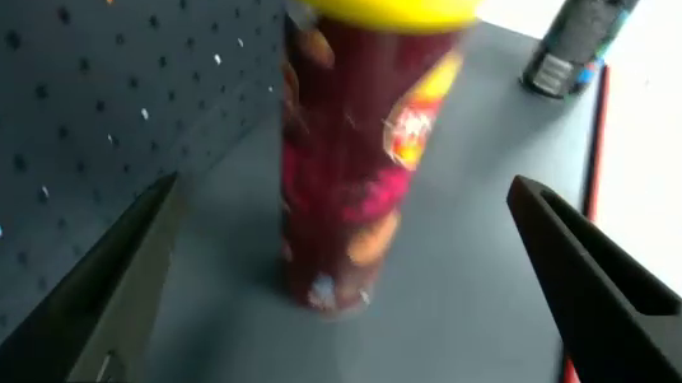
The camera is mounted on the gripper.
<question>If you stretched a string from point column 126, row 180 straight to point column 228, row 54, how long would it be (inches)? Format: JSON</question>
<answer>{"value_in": 4.7}</answer>
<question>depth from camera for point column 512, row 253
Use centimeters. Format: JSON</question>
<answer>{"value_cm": 32.1}</answer>
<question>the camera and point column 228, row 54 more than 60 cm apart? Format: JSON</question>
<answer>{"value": false}</answer>
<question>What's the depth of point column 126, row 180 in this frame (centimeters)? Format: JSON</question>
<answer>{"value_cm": 25.9}</answer>
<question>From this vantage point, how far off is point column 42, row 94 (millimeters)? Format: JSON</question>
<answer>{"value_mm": 191}</answer>
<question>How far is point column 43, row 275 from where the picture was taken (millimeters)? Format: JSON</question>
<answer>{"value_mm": 232}</answer>
